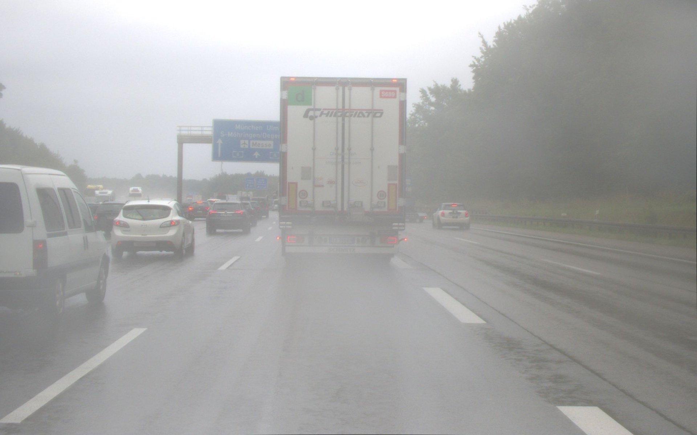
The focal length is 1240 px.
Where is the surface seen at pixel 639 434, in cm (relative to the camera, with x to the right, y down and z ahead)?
(189, 143, 804)

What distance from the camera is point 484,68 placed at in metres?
25.2

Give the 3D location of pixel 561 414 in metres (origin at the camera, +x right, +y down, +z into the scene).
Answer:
(1.50, 1.40, 8.67)

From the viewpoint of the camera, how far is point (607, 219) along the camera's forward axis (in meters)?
63.1

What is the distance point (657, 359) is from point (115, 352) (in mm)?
5279

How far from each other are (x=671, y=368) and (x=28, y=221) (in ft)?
23.3

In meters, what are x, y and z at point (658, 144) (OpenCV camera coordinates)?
(19.91, -4.35, 79.33)

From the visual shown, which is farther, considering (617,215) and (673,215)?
(617,215)

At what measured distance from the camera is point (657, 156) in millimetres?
79074

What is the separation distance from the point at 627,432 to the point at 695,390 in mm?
2069

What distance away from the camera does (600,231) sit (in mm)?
62473

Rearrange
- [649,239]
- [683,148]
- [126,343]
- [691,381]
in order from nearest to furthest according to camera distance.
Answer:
[691,381] < [126,343] < [649,239] < [683,148]

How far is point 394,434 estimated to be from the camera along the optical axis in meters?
25.1

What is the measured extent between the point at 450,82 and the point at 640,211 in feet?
129

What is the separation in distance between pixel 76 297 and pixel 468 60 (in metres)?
12.1

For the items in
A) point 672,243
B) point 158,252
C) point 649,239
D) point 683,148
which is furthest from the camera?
point 683,148

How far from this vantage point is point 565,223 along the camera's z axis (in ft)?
245

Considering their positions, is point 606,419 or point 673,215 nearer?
point 606,419

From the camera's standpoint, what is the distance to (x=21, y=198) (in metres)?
14.0

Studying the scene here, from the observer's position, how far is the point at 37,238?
45.6 ft

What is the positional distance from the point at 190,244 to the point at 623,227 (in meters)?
35.4

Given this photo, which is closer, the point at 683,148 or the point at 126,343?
the point at 126,343

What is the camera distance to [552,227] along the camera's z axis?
74.3m
